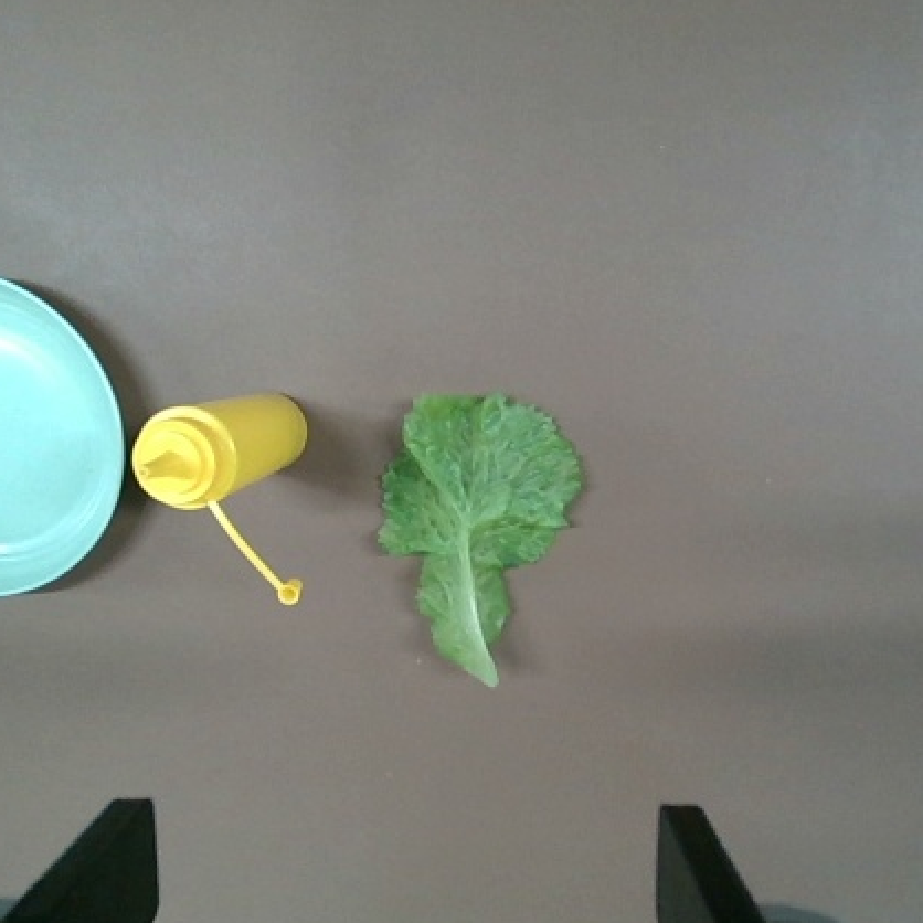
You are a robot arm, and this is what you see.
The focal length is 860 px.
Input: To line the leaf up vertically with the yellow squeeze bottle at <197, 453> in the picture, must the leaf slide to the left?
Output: yes
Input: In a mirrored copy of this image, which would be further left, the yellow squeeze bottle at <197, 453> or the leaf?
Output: the leaf
